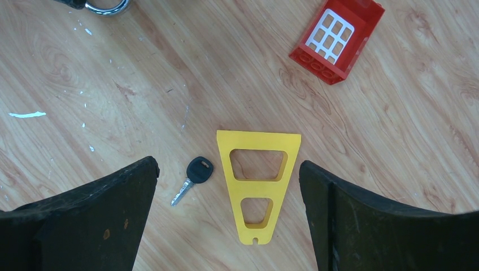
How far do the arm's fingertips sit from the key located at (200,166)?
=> Close to 0.126m.
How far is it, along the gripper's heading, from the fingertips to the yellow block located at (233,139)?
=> It's 0.082m.
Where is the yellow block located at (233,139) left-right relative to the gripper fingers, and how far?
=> Approximately 0.002m to the right.
